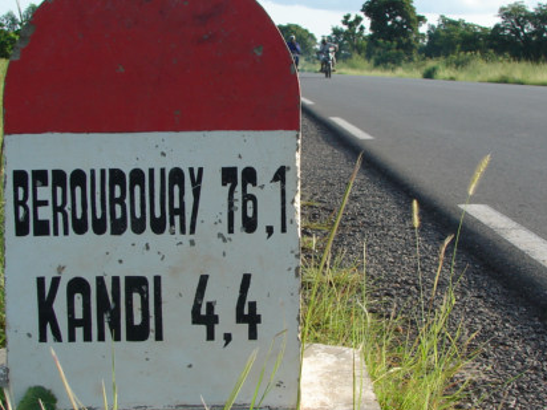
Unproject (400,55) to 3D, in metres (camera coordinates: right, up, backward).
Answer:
(10.45, 12.37, -63.58)

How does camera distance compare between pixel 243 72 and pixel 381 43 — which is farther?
pixel 381 43

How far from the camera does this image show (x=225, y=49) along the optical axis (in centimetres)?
174

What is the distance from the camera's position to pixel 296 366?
184cm

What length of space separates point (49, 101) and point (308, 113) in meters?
8.93

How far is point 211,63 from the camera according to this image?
68.3 inches

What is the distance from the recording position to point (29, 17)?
5.77 ft

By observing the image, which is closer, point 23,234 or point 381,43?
point 23,234

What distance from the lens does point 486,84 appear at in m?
20.2

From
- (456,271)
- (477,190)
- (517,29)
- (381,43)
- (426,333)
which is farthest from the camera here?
(381,43)

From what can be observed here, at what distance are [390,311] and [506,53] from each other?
2292 inches

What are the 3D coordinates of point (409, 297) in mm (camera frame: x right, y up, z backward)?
(524, -357, -2985)

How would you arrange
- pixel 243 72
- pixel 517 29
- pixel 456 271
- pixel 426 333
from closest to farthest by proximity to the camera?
pixel 243 72 < pixel 426 333 < pixel 456 271 < pixel 517 29

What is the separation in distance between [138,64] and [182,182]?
0.28m

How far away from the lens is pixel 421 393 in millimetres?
1904

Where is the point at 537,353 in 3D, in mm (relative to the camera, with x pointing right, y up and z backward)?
(836, -471, -2463)

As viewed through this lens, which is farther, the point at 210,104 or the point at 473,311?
the point at 473,311

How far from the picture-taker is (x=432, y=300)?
265 centimetres

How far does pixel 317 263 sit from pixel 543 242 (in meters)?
1.17

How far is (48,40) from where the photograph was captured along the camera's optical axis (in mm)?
1717

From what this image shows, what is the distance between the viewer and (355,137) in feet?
24.9

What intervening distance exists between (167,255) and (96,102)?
381 mm

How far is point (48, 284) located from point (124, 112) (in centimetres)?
43
